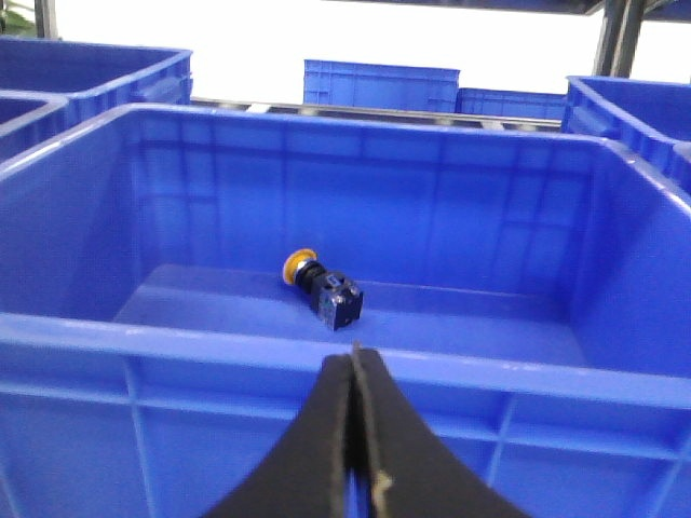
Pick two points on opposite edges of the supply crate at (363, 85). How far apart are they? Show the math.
Physical span ≈ 41.9 cm
Edges: (304, 81), (456, 91)
Apparent span = √((456 - 304)² + (91 - 81)²) = 152 px
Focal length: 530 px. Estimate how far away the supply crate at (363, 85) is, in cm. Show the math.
Distance = focal length · physical span / apparent span = 530 · 41.9 / 152 = 146.1 cm
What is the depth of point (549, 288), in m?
0.512
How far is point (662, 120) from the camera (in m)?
0.736
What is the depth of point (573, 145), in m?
0.451
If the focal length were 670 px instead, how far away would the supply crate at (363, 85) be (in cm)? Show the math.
Distance = focal length · physical span / apparent span = 670 · 41.9 / 152 = 184.7 cm
